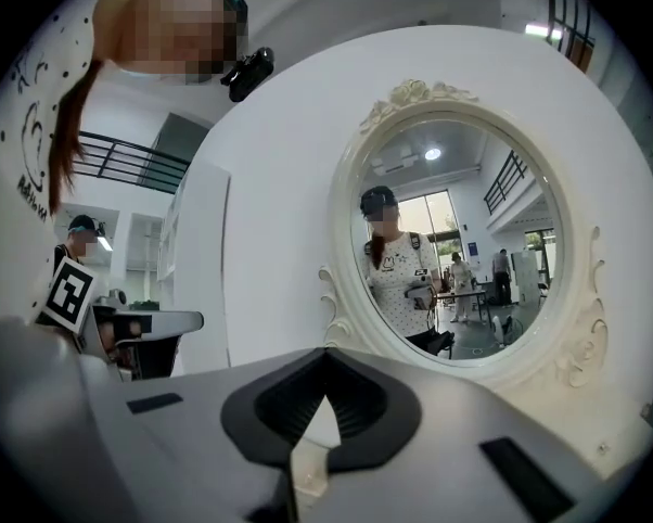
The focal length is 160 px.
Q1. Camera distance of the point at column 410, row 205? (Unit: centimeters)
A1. around 33.7 cm

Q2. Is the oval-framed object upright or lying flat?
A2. It is standing upright.

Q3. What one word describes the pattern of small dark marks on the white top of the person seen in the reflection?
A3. Spotted

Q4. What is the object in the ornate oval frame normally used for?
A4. It is a mirror, normally used for looking at one's reflection.

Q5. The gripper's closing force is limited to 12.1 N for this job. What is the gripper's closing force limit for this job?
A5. The closing force limit is 12.1 N.

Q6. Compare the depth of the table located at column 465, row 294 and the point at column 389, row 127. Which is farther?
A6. the point at column 389, row 127

